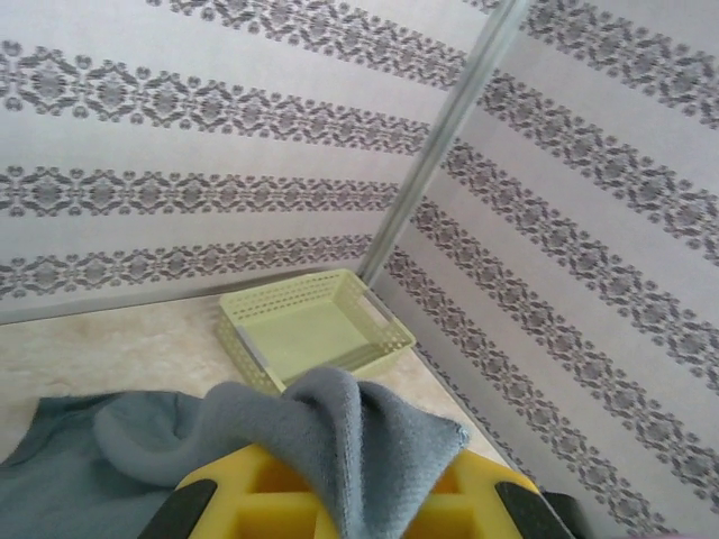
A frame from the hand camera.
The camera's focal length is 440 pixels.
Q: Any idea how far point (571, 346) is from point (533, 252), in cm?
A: About 17.0cm.
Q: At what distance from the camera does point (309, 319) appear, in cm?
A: About 84.2cm.
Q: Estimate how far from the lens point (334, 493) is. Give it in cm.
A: About 6.1cm.
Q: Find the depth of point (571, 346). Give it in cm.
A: About 73.1cm.
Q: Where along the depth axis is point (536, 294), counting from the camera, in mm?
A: About 767mm.
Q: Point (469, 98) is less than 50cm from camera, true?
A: No.
